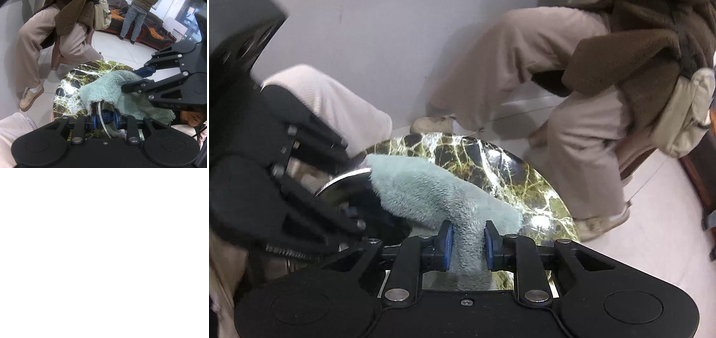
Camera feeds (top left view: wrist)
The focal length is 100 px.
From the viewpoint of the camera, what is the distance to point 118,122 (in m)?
0.098

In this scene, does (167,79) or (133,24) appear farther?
(133,24)

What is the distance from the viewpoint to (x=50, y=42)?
1.863 feet

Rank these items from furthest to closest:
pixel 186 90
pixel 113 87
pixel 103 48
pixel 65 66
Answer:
pixel 103 48, pixel 65 66, pixel 113 87, pixel 186 90

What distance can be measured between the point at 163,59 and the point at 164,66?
0.013 metres

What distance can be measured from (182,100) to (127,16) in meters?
1.673

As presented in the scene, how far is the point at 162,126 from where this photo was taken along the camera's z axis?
0.227 feet

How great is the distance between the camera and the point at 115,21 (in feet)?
4.504

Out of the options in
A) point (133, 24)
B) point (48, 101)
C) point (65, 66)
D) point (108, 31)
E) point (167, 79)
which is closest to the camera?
point (167, 79)

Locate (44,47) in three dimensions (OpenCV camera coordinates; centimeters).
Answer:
(-43.9, -28.4, 54.9)

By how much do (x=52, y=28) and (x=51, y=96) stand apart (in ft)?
1.686

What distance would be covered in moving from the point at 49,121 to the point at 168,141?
71.5 centimetres

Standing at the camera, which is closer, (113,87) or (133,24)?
(113,87)

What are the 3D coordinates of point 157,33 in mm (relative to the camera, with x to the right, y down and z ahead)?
(1231, -1253, 1777)

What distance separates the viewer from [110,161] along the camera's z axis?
0.124 feet

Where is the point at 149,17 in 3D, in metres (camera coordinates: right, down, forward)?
(1.034, -1.612, 1.637)

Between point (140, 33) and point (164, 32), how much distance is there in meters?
1.017

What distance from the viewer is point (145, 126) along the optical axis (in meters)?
0.080

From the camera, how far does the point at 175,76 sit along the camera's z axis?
0.306 ft

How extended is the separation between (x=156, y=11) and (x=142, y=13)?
3.879 ft

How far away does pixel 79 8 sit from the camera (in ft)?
1.140

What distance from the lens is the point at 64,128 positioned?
0.074 m

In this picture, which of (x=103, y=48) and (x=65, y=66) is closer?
(x=65, y=66)
